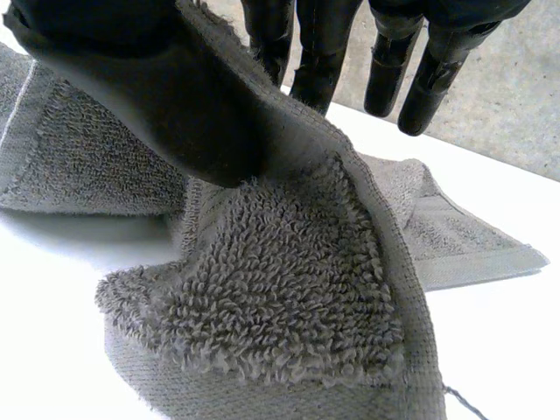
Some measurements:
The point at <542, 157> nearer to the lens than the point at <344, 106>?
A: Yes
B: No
A
